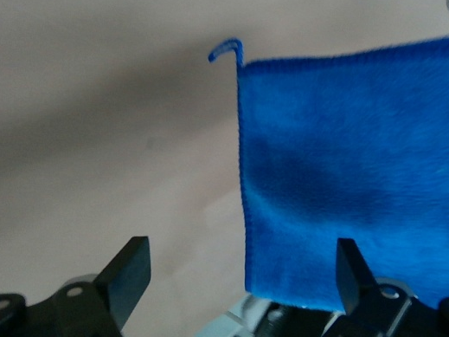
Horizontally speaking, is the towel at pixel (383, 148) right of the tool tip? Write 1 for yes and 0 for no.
1
